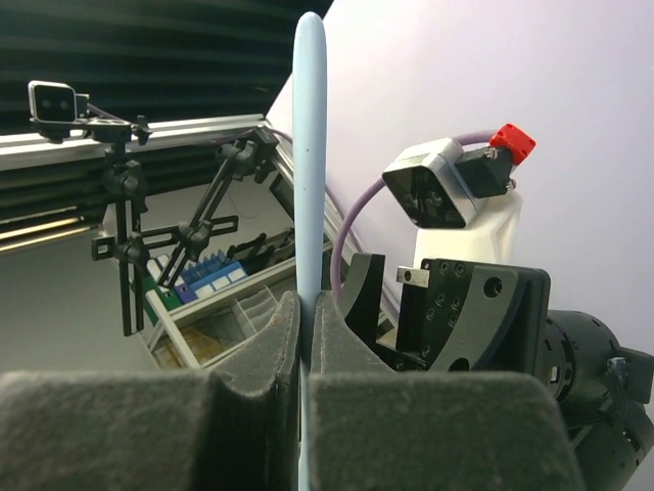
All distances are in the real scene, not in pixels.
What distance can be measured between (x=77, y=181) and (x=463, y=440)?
10.295ft

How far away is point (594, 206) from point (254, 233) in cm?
276.2

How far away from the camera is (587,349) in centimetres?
21.3

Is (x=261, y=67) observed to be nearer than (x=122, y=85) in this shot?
No

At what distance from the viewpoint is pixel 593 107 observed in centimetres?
45.8

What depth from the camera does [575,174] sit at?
49.1cm

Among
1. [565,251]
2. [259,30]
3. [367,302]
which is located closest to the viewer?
[367,302]

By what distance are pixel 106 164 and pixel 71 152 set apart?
44 millimetres

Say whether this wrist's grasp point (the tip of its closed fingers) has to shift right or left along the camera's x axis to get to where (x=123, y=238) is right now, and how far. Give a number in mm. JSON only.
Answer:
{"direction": "left", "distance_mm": 311}

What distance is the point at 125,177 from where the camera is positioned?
553 mm

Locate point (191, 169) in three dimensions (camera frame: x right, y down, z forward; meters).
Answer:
(-1.112, -0.635, 3.207)

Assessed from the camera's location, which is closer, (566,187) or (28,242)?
(566,187)

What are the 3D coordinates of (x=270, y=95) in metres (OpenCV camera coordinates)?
(-0.449, -1.144, 2.992)

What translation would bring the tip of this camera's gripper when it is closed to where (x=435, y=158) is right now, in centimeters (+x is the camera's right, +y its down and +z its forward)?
(5.6, -6.2, 4.1)

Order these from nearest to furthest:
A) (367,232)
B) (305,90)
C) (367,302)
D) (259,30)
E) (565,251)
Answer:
(305,90)
(367,302)
(565,251)
(367,232)
(259,30)

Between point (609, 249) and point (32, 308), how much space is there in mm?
2861

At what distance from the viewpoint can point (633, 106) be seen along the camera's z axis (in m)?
0.436

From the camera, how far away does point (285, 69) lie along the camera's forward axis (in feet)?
9.291

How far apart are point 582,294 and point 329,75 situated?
0.517 meters

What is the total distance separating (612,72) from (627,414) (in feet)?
1.252

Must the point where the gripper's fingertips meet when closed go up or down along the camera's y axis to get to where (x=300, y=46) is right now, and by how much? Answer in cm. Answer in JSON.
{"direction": "up", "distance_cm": 8.7}

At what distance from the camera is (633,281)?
19.10 inches

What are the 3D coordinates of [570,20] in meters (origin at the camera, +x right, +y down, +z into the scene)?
(0.273, -0.258, 0.449)

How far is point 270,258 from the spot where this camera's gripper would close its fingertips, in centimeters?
246.2

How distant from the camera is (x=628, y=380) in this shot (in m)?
0.237

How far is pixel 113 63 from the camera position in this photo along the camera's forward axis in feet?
6.783

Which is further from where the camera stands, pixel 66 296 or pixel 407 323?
pixel 66 296
